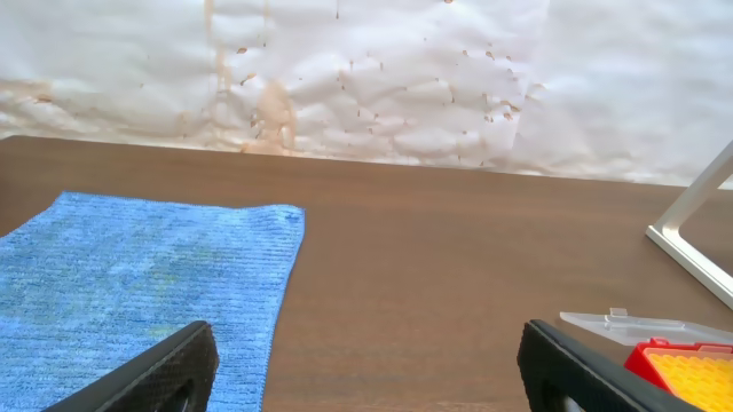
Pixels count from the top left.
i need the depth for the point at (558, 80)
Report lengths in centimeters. 57 centimeters
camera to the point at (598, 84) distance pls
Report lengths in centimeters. 57 centimeters
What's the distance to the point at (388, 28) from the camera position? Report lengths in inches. 21 inches
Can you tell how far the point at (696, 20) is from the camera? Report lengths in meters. 0.53 meters
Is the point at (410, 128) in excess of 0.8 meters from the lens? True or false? false
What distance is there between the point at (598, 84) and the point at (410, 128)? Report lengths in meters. 0.30 meters
